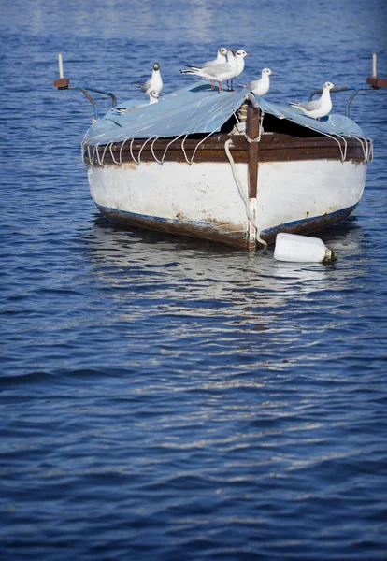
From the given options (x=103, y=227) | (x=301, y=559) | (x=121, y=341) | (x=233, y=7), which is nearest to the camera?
(x=301, y=559)

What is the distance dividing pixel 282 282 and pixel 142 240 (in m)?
3.16

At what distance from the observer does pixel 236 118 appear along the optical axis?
13.9 meters

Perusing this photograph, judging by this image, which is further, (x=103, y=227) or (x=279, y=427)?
(x=103, y=227)

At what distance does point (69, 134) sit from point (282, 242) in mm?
13358

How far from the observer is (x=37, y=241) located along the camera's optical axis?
15.3 m

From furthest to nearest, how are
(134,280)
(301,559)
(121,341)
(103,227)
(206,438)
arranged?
(103,227) > (134,280) > (121,341) > (206,438) > (301,559)

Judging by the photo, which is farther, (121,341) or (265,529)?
(121,341)

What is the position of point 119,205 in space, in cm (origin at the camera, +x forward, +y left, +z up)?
(1573, 112, 114)

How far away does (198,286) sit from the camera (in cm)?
1263

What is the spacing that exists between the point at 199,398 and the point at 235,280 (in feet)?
12.7

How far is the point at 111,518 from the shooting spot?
23.5 ft

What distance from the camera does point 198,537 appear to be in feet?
22.6

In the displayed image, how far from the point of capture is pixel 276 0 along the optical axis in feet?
236

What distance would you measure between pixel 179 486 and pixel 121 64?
32.6 meters

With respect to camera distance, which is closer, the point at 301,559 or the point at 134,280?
the point at 301,559

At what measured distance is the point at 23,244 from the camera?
49.7ft

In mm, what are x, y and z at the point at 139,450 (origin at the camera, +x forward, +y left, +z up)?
(8156, 421, -1328)

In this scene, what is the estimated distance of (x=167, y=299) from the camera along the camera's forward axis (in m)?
12.1

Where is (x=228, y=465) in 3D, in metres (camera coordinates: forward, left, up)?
(7.90, -0.27, -1.40)

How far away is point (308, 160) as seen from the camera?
1402cm

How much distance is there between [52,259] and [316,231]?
401 centimetres

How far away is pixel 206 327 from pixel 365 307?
2.01 meters
